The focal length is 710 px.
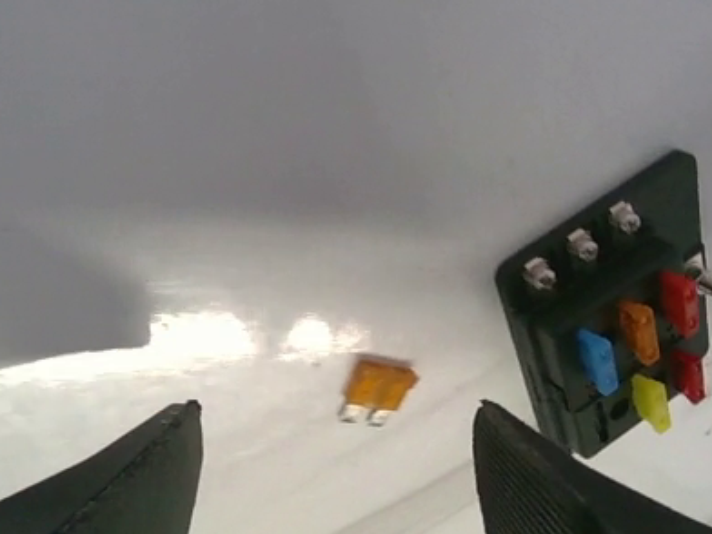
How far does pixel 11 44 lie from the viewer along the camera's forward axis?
0.128 m

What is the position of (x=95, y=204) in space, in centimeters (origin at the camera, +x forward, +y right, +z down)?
(14.5, -5.3, -1.3)

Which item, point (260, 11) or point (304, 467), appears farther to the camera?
point (304, 467)

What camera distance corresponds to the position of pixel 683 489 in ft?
0.981

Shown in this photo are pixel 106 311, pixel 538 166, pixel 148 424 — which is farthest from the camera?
pixel 538 166

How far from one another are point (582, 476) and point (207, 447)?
11.0cm

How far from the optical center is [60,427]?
6.30 inches

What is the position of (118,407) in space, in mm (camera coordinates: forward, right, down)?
(165, -56, 33)

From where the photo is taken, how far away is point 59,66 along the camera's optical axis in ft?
0.436

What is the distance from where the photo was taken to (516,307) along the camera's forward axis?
0.203 meters

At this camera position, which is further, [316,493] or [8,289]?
[316,493]

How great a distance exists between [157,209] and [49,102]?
0.030 metres

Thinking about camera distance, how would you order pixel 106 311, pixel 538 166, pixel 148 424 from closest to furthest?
pixel 148 424 → pixel 106 311 → pixel 538 166

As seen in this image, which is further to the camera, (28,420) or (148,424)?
(28,420)

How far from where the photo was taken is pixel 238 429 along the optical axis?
18.2cm

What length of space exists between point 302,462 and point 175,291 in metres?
0.066

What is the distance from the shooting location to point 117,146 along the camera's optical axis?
14.3 cm

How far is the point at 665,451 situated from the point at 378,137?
192mm

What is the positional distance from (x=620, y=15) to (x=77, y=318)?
15.1cm

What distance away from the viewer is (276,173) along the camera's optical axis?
0.527 ft

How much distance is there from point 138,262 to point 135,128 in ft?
0.095

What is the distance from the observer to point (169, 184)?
0.151m

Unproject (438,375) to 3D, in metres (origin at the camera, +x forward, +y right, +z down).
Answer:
(0.207, 0.024, 0.032)
